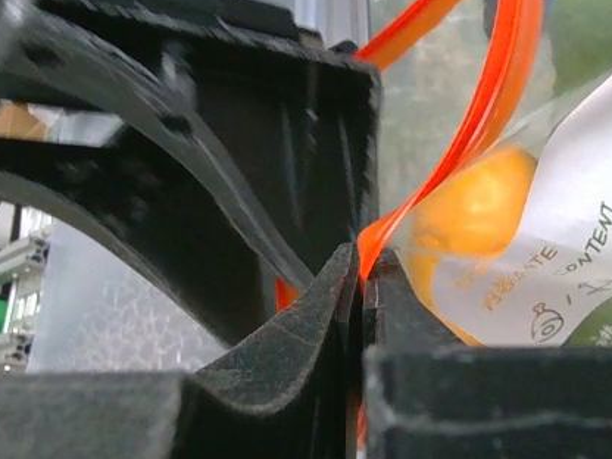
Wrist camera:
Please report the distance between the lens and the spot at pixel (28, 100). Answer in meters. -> 0.192 m
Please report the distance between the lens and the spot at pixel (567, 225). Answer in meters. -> 0.156 m
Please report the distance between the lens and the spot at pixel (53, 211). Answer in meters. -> 0.218 m
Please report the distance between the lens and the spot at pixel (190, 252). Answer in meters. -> 0.226 m
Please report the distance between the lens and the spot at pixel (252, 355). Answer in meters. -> 0.085 m
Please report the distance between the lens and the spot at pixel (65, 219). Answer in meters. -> 0.221 m
